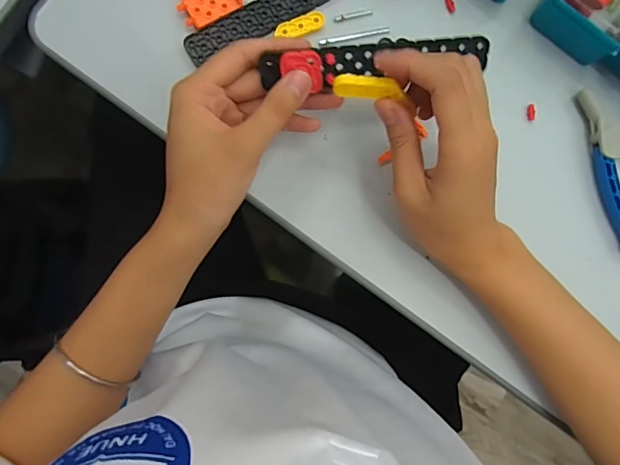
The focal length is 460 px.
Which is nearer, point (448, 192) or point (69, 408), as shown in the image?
point (448, 192)

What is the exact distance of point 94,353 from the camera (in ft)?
1.01

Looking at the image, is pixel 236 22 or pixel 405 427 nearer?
pixel 405 427

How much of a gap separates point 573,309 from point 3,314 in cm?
66.5

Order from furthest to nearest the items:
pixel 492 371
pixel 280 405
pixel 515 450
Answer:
pixel 515 450
pixel 492 371
pixel 280 405

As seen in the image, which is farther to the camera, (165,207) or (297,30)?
(297,30)

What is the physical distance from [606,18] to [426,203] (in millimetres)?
200

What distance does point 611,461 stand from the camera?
0.986 ft

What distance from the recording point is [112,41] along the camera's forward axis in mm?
350

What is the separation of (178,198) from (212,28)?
0.14 metres

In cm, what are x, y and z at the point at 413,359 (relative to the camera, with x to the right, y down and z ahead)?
(12.3, 14.8, 53.8)

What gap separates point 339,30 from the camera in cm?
34.4

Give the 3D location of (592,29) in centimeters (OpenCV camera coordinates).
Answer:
(20.3, -14.5, 31.1)

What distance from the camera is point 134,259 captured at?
0.30 m

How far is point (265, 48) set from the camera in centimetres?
28.7

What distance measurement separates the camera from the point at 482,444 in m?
0.98

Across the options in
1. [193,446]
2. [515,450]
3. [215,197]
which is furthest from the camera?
[515,450]

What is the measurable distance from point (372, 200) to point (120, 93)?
204mm

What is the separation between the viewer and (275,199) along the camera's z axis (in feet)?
1.10

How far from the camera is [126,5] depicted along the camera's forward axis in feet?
1.15

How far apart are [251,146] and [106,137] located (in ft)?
1.27

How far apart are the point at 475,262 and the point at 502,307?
3.7cm

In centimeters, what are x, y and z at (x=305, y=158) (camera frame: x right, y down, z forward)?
(-0.3, -5.6, 34.3)
